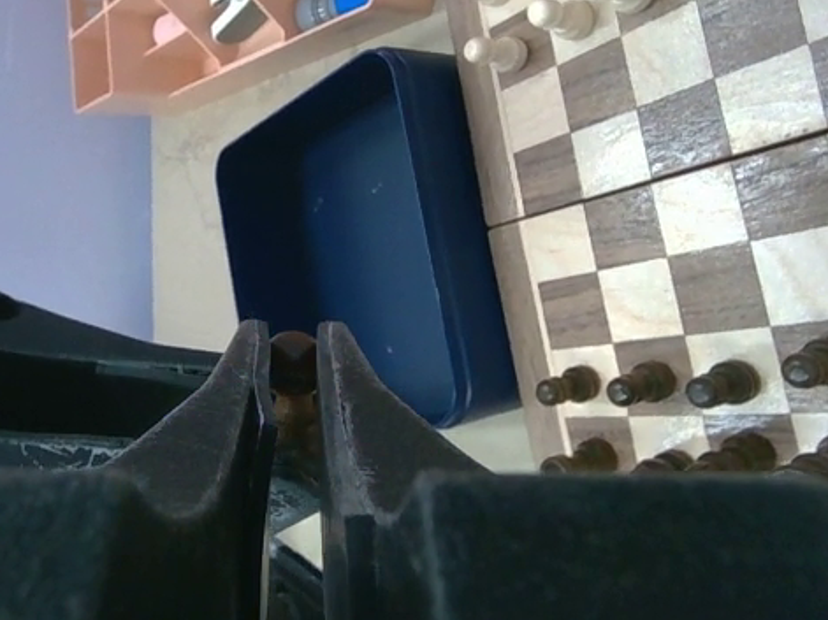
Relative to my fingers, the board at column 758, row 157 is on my right.
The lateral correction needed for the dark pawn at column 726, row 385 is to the right.
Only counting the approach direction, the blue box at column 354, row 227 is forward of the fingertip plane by 9.0 inches.
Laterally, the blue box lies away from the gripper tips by 1.3 inches to the right.
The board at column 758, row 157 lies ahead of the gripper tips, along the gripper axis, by 4.1 inches.
